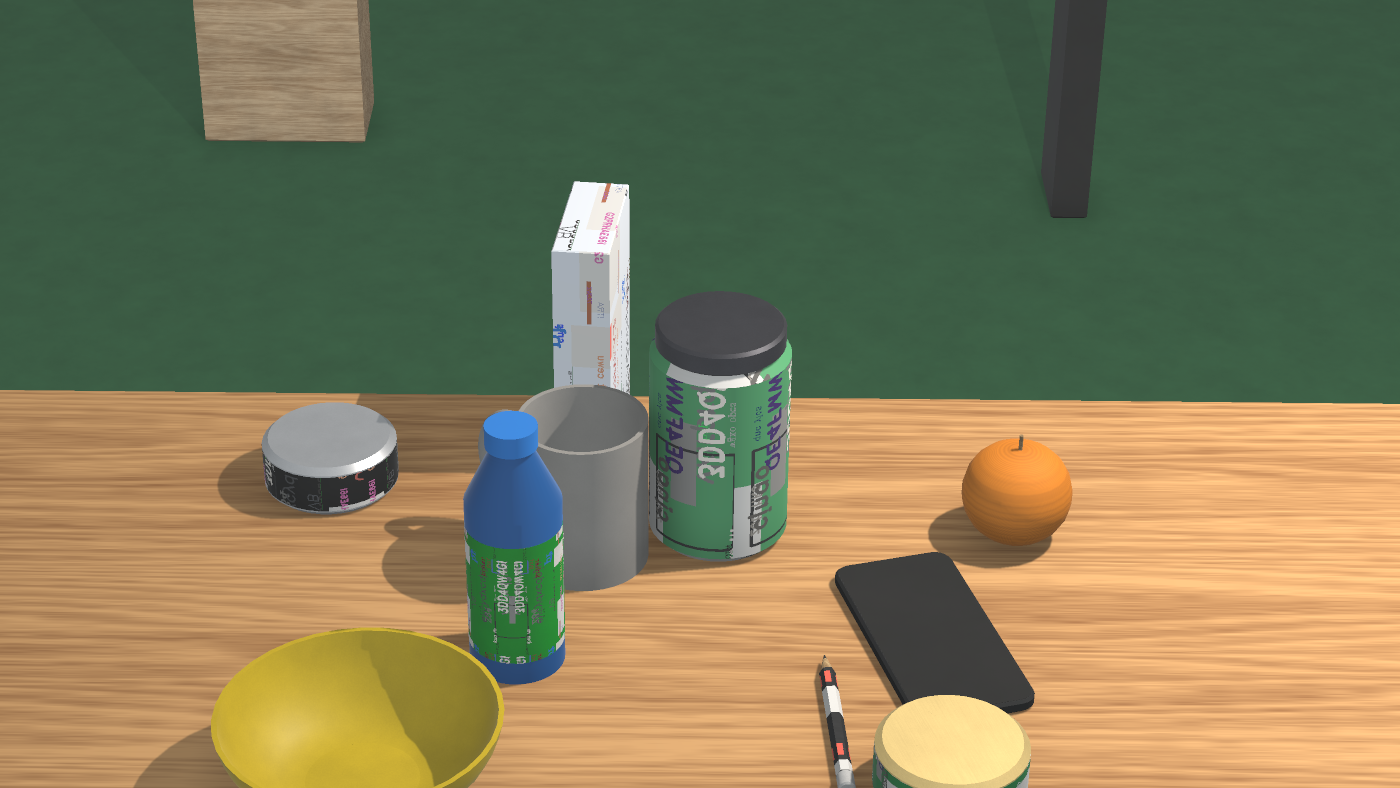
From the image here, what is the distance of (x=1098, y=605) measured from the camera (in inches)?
65.97

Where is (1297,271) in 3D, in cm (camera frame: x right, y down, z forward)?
(84.8, -17.4, 395.6)

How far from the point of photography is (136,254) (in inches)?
156.02

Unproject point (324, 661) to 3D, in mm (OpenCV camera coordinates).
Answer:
(-211, 150, 1564)

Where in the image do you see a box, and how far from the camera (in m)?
(592, 288), 1.721 m

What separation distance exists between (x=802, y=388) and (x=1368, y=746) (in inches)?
83.93

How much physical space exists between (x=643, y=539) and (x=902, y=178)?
2551 millimetres

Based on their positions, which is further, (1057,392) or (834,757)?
(1057,392)

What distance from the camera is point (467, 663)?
60.86 inches

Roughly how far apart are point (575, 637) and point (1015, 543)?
0.918 ft

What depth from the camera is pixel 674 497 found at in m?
1.690

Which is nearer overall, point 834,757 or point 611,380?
point 834,757

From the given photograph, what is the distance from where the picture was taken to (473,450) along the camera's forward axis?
1814 mm

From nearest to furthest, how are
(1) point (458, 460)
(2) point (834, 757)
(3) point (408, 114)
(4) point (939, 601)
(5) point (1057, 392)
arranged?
(2) point (834, 757), (4) point (939, 601), (1) point (458, 460), (5) point (1057, 392), (3) point (408, 114)

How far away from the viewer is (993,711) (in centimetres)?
153.1

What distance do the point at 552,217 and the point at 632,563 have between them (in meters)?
2.415

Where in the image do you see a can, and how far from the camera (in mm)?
(950,746), 1505 mm

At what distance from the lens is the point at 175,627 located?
1.647m

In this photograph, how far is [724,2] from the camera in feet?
15.531
